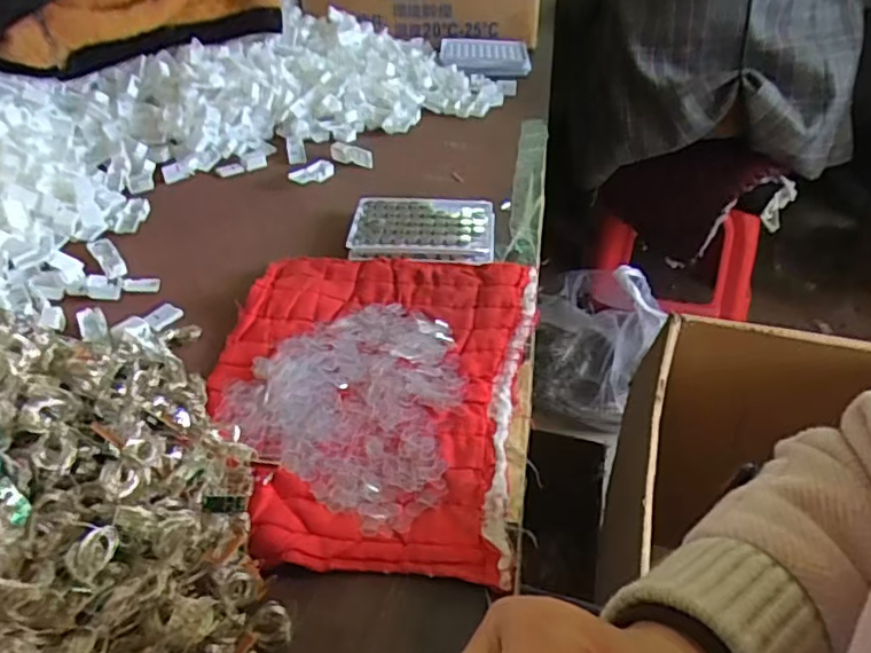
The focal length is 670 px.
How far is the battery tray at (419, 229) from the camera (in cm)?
63.1
